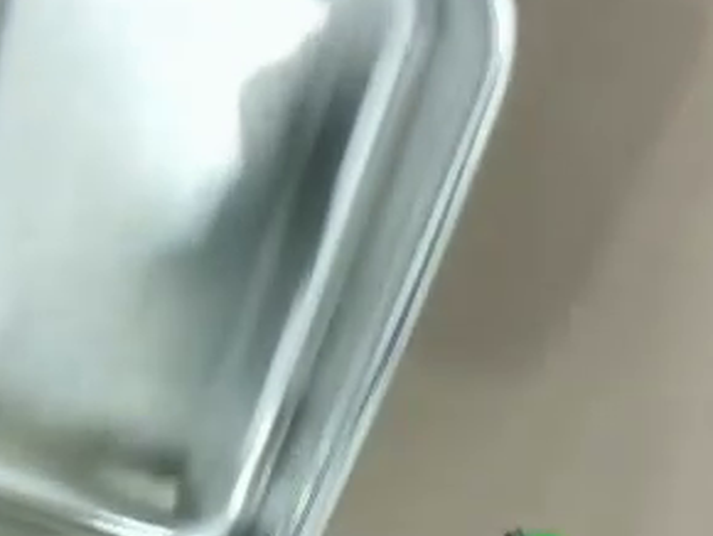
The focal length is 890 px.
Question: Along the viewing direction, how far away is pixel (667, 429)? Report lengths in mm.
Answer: 226 millimetres

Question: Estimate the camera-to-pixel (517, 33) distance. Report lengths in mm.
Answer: 192 millimetres

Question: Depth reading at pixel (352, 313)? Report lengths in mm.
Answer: 215 millimetres

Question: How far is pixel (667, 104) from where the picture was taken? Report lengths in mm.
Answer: 198 millimetres

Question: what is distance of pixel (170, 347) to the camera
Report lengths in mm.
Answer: 218 millimetres

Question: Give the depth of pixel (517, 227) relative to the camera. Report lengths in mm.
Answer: 208 millimetres

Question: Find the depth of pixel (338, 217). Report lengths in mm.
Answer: 207 millimetres

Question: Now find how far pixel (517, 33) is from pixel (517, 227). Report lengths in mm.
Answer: 45 millimetres

